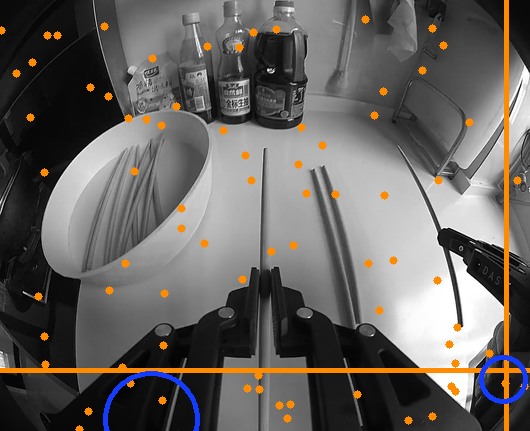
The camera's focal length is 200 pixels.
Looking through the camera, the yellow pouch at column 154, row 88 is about 32.2cm away.
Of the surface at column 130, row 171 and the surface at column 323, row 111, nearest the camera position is the surface at column 130, row 171.
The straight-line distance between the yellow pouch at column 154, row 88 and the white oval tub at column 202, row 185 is 33.5cm.
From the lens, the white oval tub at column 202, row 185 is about 19.6cm away.
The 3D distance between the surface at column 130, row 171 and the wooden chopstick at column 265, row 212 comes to 26.4cm.
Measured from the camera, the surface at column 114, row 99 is 26.9cm away.
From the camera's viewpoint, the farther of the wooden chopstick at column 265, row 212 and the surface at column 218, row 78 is the surface at column 218, row 78.
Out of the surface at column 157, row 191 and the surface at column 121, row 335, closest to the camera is the surface at column 121, row 335.
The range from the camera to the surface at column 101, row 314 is 17.9cm.
